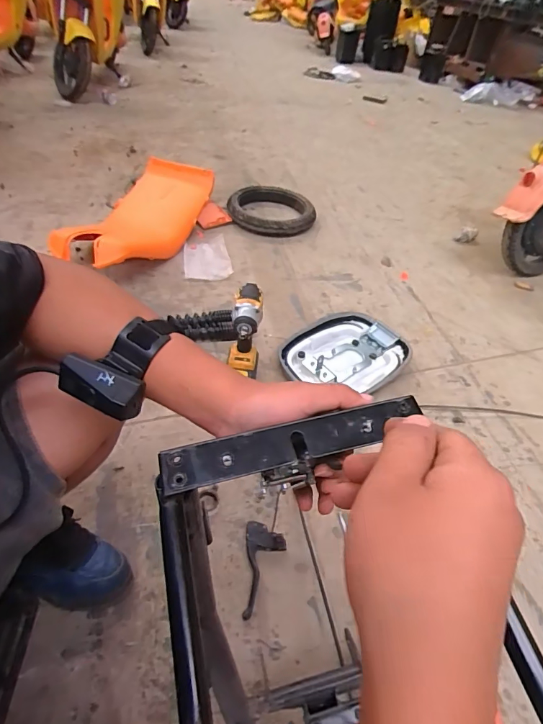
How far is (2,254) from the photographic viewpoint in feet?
1.076

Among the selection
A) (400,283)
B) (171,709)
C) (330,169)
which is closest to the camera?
(171,709)

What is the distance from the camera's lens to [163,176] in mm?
1509

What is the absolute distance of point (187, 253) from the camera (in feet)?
4.623

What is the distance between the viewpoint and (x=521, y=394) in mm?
1117

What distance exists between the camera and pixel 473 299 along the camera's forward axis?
4.723 ft

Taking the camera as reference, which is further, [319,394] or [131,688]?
[131,688]

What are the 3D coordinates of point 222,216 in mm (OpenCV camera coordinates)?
(-195, -574, 1597)

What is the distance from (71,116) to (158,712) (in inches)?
104.43

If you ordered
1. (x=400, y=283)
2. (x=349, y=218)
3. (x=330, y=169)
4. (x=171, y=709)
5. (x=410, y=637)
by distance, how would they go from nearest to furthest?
(x=410, y=637), (x=171, y=709), (x=400, y=283), (x=349, y=218), (x=330, y=169)

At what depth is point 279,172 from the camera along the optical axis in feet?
6.615

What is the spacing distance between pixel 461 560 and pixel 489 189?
2572mm

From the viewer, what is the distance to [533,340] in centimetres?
129.3

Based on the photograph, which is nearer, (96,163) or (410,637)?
(410,637)

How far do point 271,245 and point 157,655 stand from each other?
127.6 cm

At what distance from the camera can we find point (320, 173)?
2.047 meters

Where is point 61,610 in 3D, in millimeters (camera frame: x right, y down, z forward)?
(-333, 394, 640)

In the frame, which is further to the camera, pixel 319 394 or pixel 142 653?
pixel 142 653

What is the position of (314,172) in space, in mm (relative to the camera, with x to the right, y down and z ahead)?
(219, -968, 2061)

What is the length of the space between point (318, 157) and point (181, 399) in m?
2.210

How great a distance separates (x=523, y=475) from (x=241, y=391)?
2.877ft

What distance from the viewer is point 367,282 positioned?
56.81 inches
